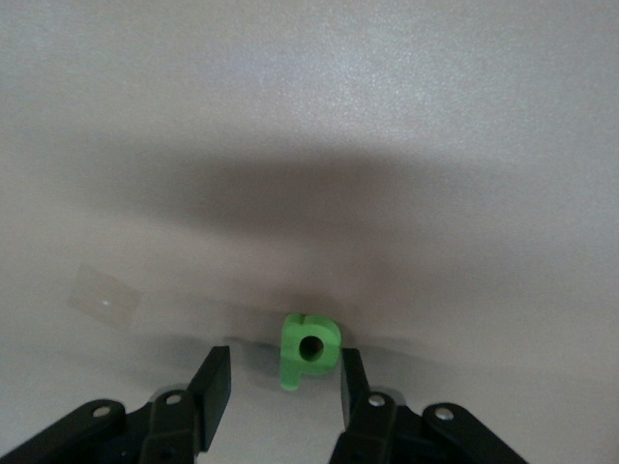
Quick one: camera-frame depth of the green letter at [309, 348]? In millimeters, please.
155 mm

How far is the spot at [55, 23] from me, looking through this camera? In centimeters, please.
13.3 cm

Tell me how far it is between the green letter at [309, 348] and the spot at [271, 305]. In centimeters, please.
2.4 cm

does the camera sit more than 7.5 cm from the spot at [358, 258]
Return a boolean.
True

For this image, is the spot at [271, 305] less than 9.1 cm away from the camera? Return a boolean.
False

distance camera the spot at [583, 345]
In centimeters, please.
14.9 cm

